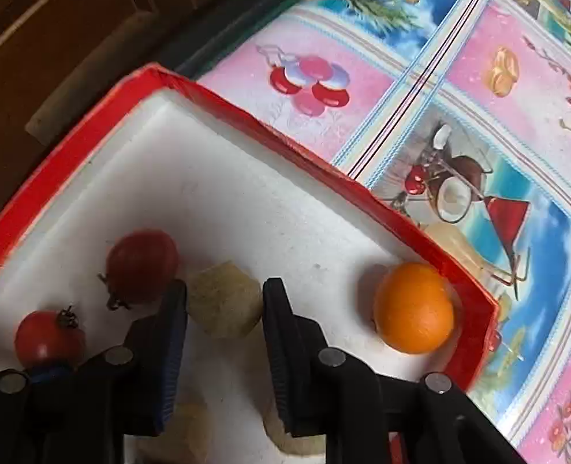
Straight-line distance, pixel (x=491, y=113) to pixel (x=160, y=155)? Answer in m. Roughly 0.19 m
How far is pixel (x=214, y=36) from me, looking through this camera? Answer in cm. Roughly 19 cm
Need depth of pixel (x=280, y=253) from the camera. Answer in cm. Roughly 15 cm
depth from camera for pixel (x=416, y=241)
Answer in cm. Roughly 13 cm
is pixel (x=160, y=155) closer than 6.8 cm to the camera No
